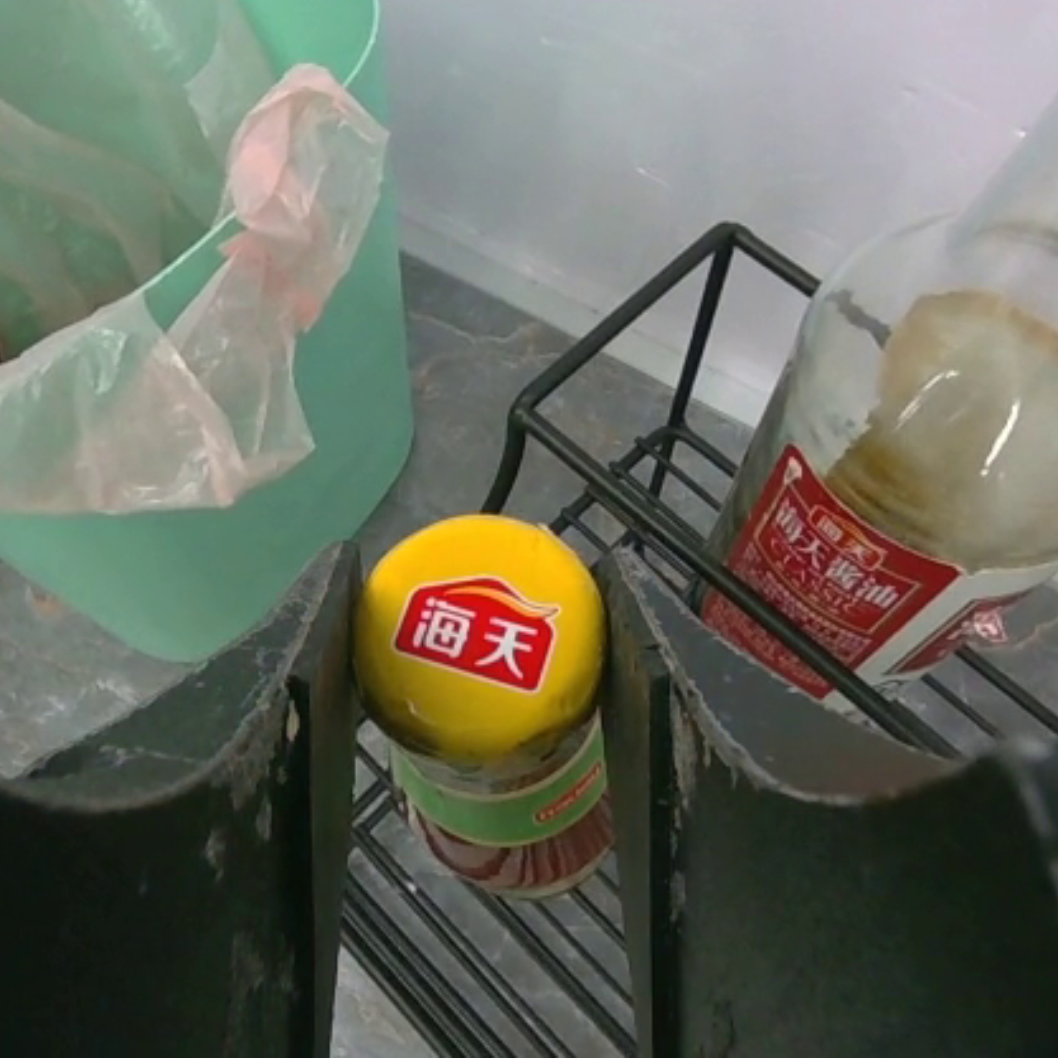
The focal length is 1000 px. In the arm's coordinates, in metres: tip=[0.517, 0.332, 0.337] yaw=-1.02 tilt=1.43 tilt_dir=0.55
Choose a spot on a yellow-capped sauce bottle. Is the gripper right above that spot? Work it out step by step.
Yellow-capped sauce bottle: pixel (480, 625)
Going straight down, the gripper lands at: (480, 572)
Gap right in the image ≈ 0.000 m
Gap up in the image ≈ -0.017 m
Image right, in the arm's axes = (cos(yaw), sin(yaw)) = (cos(-1.02), sin(-1.02)) = (0.523, -0.852)
Image up, in the arm's axes = (-sin(yaw), cos(yaw)) = (0.852, 0.523)
Move = gap right × image right + gap up × image up = 0.000 × (0.523, -0.852) + (-0.017) × (0.852, 0.523) = (-0.014, -0.009) m
Target = tip + move = (0.517, 0.332) + (-0.014, -0.009) = (0.503, 0.323) m
Length of the move = √((-0.014)² + (-0.009)²) = 0.017 m
Lined up (within 0.02 m)? 0.017 < 0.02, so yes
